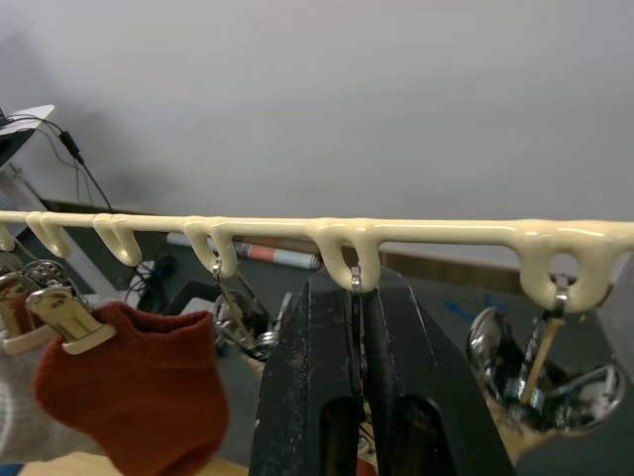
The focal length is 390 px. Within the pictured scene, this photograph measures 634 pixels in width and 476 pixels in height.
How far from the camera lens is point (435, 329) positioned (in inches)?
2.73

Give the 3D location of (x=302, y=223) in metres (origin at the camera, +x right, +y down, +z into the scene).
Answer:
(-0.003, -0.002, 0.086)

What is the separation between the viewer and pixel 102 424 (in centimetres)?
16.7

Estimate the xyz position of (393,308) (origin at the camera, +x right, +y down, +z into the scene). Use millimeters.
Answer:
(15, 14, 74)

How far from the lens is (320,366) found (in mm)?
62

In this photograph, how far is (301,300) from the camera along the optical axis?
0.077m

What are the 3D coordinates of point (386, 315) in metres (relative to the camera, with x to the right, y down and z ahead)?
(0.013, 0.015, 0.073)

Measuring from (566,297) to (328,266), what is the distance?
1.82 inches

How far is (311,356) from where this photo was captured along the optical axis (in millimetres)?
64

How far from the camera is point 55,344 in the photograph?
152mm

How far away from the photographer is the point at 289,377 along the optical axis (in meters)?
0.063

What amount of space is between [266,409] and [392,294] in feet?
0.108

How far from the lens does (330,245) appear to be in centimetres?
8.1

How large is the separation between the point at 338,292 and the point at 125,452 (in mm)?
182

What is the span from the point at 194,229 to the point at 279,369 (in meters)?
0.047

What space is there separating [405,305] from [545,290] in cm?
2.7

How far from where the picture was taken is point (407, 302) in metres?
0.076

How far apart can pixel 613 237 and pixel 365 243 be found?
0.143 ft
